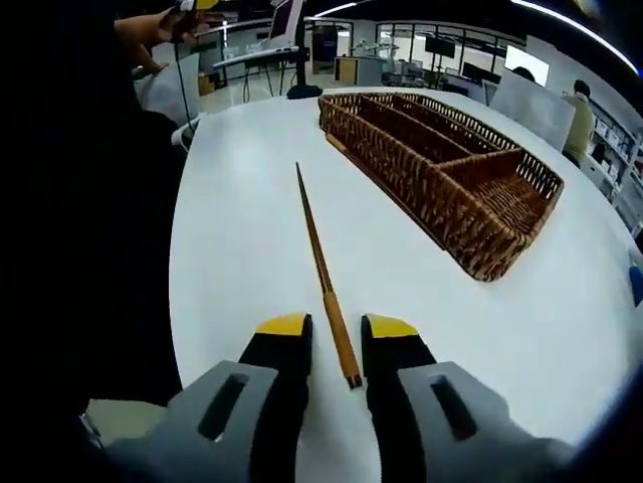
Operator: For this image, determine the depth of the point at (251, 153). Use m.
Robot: Around 0.275 m.
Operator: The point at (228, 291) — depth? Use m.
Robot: The point at (228, 291) sits about 0.131 m away.
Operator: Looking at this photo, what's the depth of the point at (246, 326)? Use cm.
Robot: Looks like 11.5 cm.
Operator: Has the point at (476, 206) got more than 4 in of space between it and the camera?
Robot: Yep
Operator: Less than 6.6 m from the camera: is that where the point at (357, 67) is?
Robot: Yep
